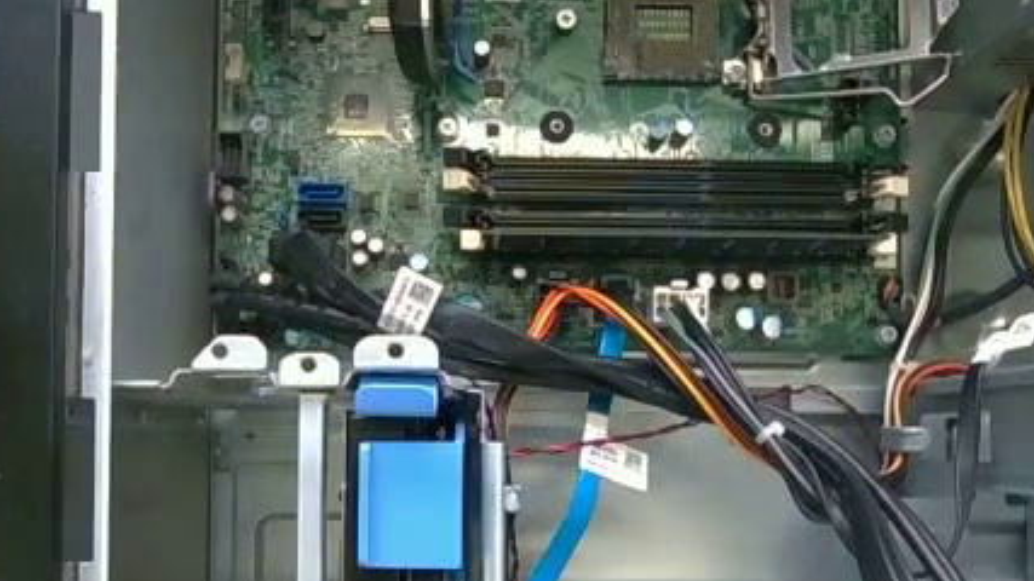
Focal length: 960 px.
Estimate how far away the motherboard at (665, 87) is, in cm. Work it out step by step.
Actual span ≈ 24.1 cm
Endpoints: (222, 76), (912, 94)
Span in the image = sqrt((912 - 222)^2 + (94 - 76)^2) = 690 px
Depth = focal length * actual span / span in the image = 960 * 24.1 / 690 = 33.5 cm
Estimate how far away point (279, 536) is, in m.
0.351
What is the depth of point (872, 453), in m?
0.346
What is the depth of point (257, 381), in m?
0.210
